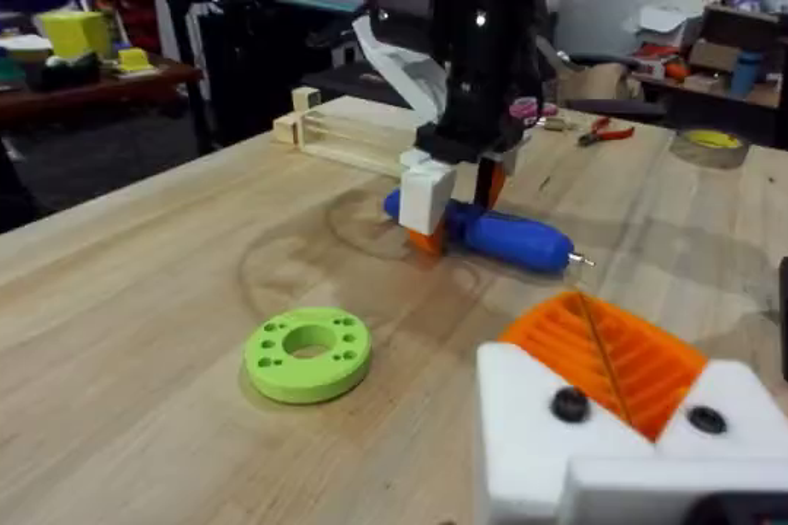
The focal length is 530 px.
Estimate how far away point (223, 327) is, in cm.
42.5
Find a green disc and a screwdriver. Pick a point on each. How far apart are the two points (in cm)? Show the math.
Green disc: at (299, 379), depth ≈ 35.5 cm
Screwdriver: at (526, 242), depth ≈ 49.4 cm
Difference across the image ≈ 19.7 cm
Depth difference = 49.4 - 35.5 = 13.9 cm
Total distance = √(difference across the image² + depth difference²) = √(19.7² + 13.9²) = 24.1 cm
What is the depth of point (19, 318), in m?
0.421
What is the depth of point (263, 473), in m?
0.317
